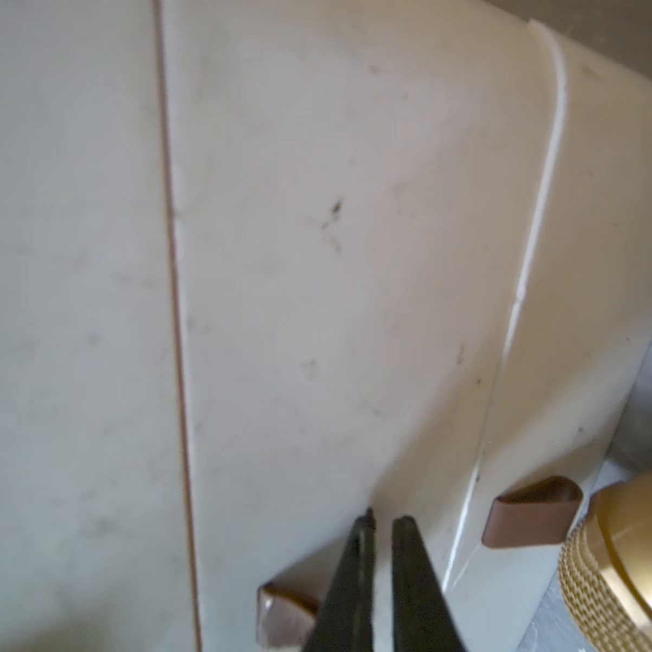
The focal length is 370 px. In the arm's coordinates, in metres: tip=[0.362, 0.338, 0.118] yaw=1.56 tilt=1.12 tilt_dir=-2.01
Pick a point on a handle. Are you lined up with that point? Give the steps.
Handle: at (286, 613)
Where the gripper would land if lowered vertically: (374, 536)
Error right in the image ~ 0.001 m
Error up in the image ~ -0.010 m
Image right, in the arm's axes = (cos(yaw), sin(yaw)) = (cos(1.56), sin(1.56)) = (0.011, 1.000)
Image up, in the arm's axes = (-sin(yaw), cos(yaw)) = (-1.000, 0.011)
Move = error right * image right + error up * image up = 0.001 * (0.011, 1.000) + (-0.010) * (-1.000, 0.011) = (0.010, 0.001) m
Target = tip + move = (0.362, 0.338) + (0.010, 0.001) = (0.372, 0.339) m
Distance to move = sqrt(0.010**2 + 0.001**2) = 0.010 m
Lined up (within 0.02 m)? 0.010 < 0.02, so yes
